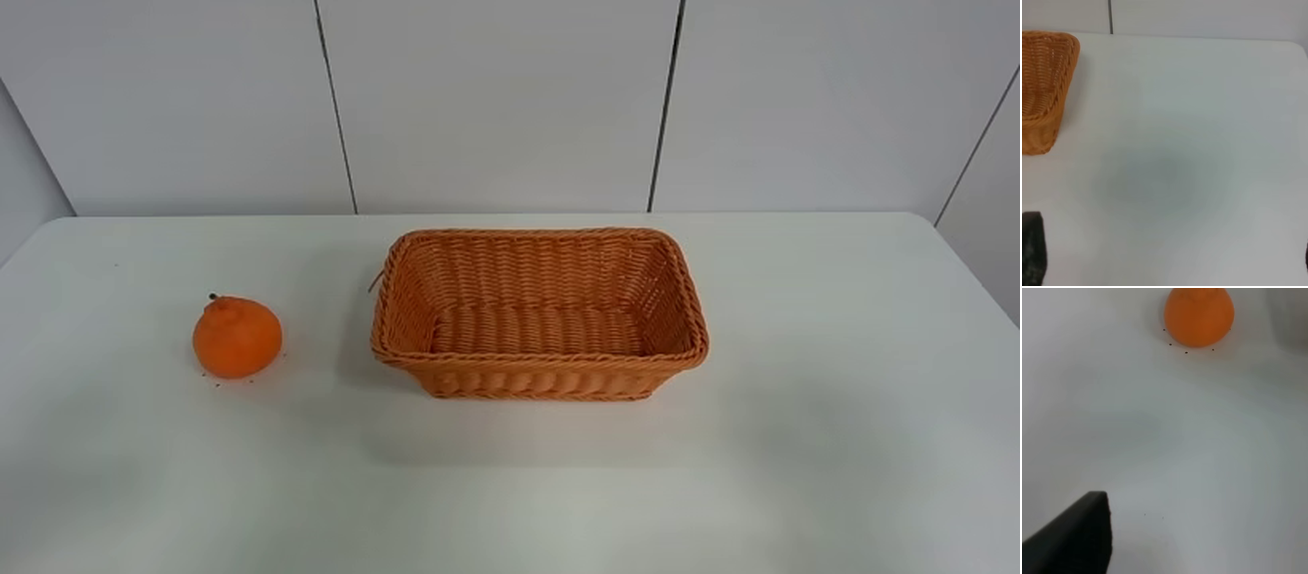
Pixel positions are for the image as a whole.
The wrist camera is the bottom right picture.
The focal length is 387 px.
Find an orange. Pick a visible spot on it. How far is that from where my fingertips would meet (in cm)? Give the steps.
Where the fingertips would meet: at (1227, 517), depth ≈ 12.4 cm
Orange: at (1199, 312), depth ≈ 43.9 cm
Ahead = object depth - fingertip depth = 43.9 - 12.4 = 31.5 cm
Right of the fingertips ≈ -2.3 cm
Down from the fingertips ≈ -15.5 cm
Distance = sqrt(ahead^2 + right^2 + down^2) = sqrt(31.5^2 + (-2.3)^2 + (-15.5)^2) = 35.2 cm
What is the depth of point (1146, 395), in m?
0.44
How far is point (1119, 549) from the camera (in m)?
0.35
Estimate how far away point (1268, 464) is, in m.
0.40
